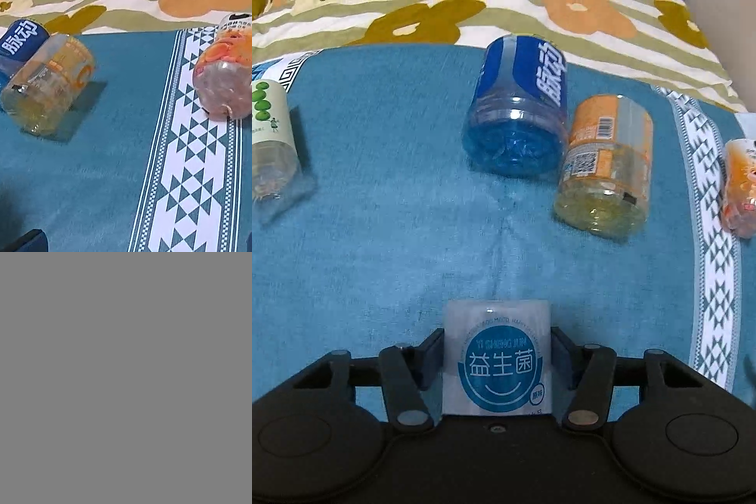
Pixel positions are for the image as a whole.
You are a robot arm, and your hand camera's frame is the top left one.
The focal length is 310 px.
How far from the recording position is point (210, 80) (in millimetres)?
224

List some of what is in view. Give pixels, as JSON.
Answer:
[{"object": "white patterned band", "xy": [190, 168]}]

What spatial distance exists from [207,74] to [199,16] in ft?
1.676

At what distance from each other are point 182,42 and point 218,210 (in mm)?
200

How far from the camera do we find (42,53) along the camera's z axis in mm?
267

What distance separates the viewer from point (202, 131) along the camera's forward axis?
24.5 centimetres

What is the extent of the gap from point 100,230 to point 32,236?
9.6cm

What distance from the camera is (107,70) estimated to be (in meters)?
0.325

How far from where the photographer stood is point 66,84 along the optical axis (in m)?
0.263

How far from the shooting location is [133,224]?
20.5 cm

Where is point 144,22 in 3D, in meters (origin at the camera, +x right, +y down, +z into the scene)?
(0.037, -0.225, 0.657)

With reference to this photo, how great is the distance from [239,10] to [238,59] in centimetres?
54.2

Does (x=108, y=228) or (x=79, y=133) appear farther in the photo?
(x=79, y=133)

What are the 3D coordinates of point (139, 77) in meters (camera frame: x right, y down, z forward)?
(0.013, -0.048, 0.306)

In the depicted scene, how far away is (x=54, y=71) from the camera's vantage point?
0.257 meters

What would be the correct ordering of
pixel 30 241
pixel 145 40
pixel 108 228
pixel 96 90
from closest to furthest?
pixel 30 241, pixel 108 228, pixel 96 90, pixel 145 40

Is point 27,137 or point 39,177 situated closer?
point 39,177

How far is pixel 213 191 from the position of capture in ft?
0.681
